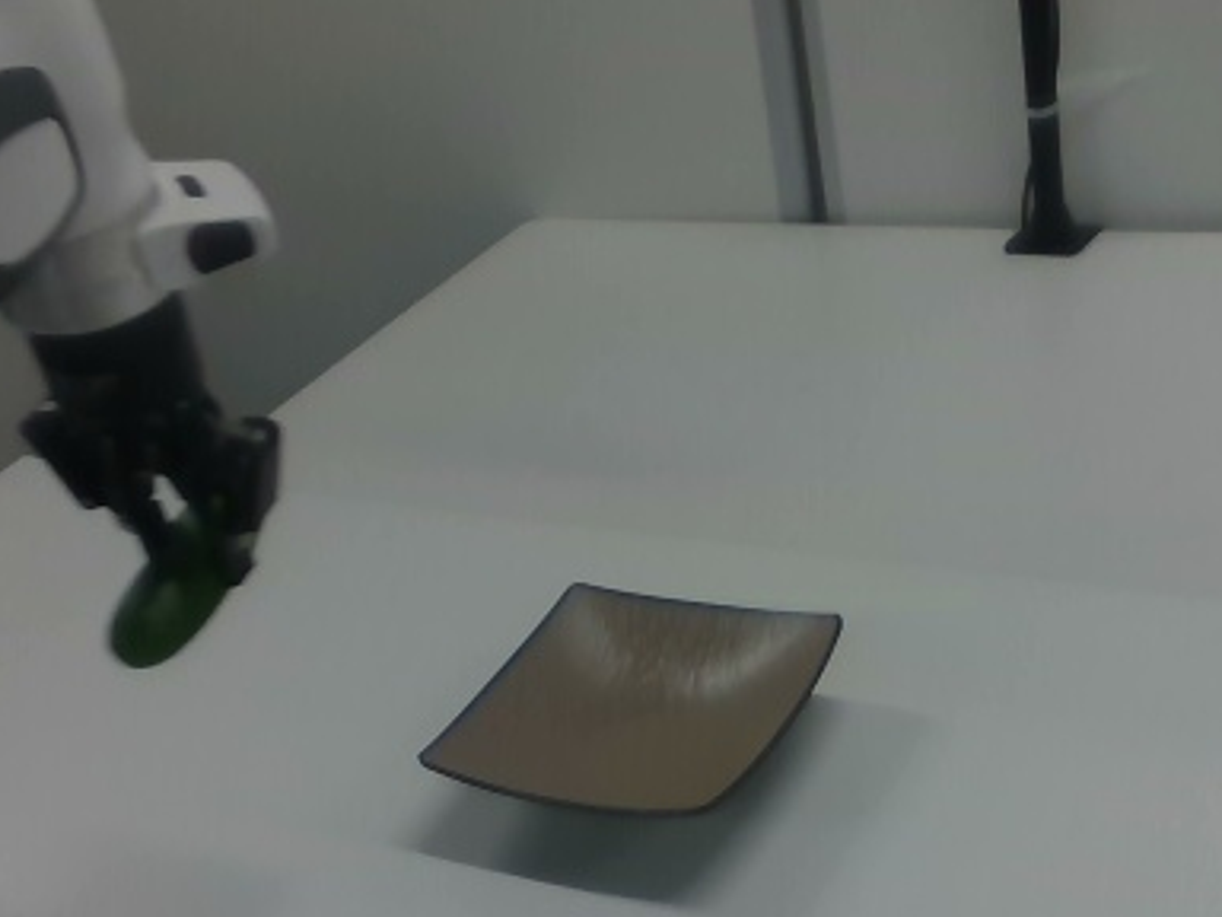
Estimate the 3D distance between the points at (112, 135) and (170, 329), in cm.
10.1
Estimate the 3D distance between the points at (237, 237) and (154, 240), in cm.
4.0
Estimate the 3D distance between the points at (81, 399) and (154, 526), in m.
0.123
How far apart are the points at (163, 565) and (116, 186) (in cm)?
24.6
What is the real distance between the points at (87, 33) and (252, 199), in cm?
11.2
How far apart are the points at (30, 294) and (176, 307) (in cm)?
7.4
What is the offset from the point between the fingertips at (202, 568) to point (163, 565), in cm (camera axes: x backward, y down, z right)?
-0.2, -0.2, -2.1
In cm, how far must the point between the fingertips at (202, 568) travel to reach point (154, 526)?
3.3
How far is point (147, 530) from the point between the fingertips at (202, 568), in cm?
3.6
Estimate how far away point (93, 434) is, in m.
0.974
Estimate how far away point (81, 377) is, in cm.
90.9
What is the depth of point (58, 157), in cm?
79.8
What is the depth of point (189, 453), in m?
0.960
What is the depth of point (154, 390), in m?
0.922
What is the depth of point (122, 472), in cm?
98.0
